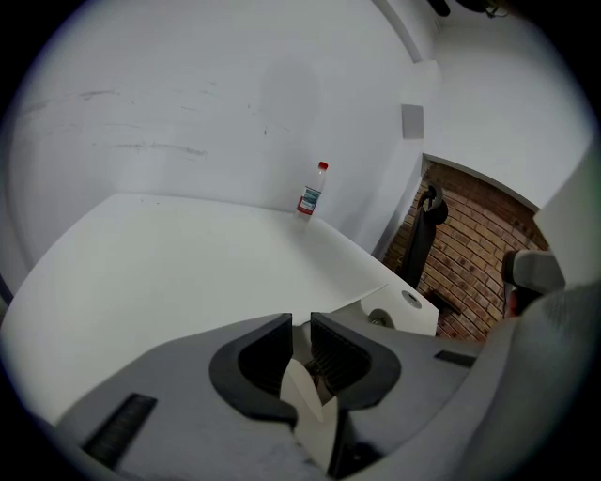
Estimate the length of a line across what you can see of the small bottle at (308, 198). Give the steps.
Real size: about 22.0 cm
Edge pixels: (301, 218), (323, 163)
Size in pixels = sqrt((323 - 301)^2 + (218 - 163)^2) = 59 px
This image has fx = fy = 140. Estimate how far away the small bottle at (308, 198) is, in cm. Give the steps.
Depth = focal length * real size / size in pixels = 140 * 22.0 / 59 = 52.2 cm
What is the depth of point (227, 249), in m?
0.248
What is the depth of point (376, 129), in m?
0.604
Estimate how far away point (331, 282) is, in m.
0.274
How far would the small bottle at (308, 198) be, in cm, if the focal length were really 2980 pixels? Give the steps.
Depth = focal length * real size / size in pixels = 2980 * 22.0 / 59 = 1111.2 cm
